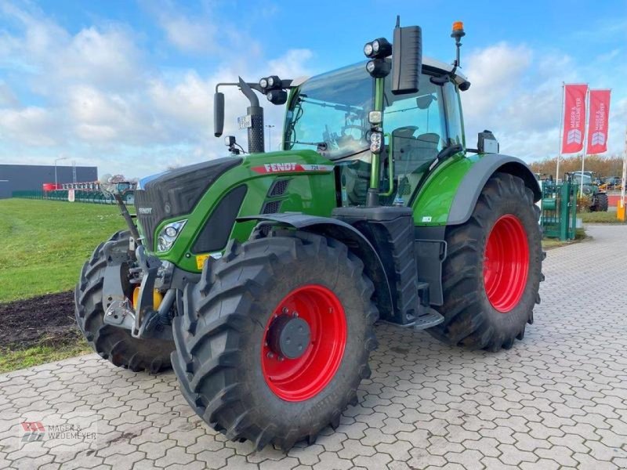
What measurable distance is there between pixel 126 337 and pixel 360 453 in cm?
205

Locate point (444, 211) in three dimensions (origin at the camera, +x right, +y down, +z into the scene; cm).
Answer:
(107, -19, 400)

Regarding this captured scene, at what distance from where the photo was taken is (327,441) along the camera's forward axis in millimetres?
2971

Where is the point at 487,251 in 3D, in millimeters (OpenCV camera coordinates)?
(1711, 158, 4828)

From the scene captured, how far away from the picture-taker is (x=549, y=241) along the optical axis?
1355 centimetres

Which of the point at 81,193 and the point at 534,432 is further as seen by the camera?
the point at 81,193

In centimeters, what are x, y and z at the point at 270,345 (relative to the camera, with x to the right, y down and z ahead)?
(-26, 67, 298)

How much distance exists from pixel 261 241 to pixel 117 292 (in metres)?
1.25

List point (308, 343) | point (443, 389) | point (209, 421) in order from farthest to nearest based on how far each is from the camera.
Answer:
point (443, 389) → point (308, 343) → point (209, 421)

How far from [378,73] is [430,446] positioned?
8.43 ft

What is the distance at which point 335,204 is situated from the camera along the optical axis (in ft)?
13.0

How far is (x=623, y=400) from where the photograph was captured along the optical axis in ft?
11.4

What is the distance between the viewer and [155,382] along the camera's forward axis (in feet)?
12.8

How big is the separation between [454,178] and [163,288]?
257 cm

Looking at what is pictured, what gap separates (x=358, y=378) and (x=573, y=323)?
351cm

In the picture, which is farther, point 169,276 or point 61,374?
point 61,374

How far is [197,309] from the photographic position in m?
2.62

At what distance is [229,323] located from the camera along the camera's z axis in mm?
2533

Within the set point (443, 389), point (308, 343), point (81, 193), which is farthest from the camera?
point (81, 193)

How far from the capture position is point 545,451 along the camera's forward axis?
9.21ft

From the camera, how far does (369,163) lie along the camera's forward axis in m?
3.97

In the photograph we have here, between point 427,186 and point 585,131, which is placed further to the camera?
point 585,131

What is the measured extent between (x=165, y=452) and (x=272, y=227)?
1469 millimetres
